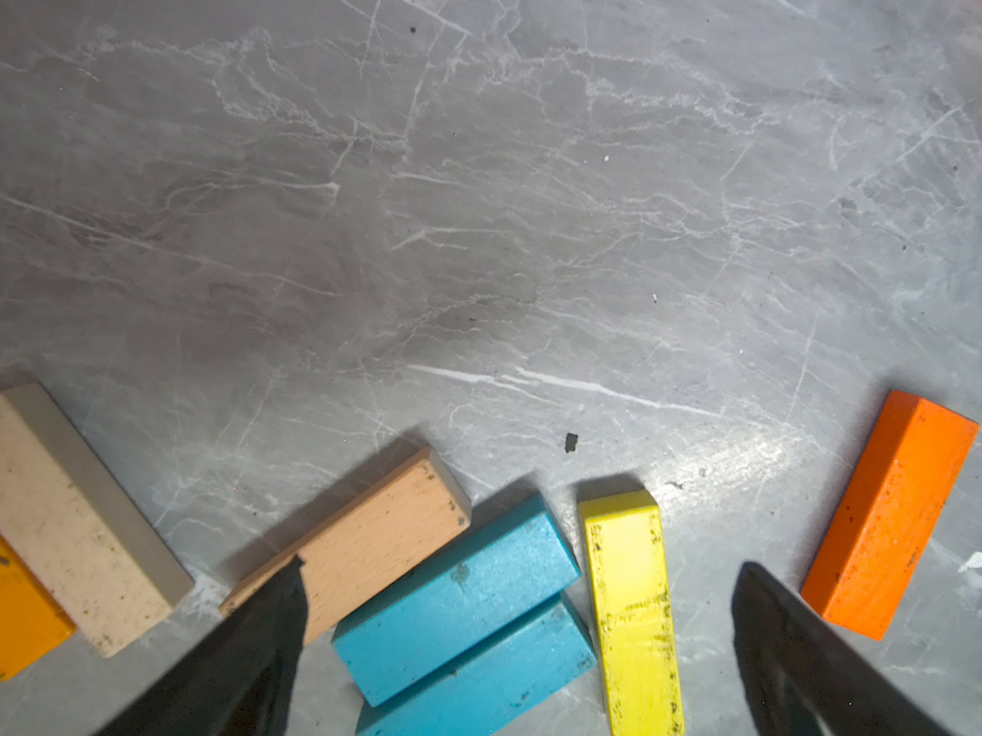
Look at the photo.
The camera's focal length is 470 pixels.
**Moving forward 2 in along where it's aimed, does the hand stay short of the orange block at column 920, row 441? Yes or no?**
yes

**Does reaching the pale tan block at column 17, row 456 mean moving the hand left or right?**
left

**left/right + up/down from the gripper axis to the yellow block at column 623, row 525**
right by 3.7 cm / down by 5.1 cm

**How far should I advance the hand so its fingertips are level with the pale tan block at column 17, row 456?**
5.7 cm

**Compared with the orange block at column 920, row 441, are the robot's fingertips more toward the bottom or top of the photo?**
bottom

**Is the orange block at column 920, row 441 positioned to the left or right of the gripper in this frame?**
right

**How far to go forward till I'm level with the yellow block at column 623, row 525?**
6.0 cm

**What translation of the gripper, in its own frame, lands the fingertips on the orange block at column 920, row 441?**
right by 15.3 cm / down by 3.0 cm / forward by 7.9 cm

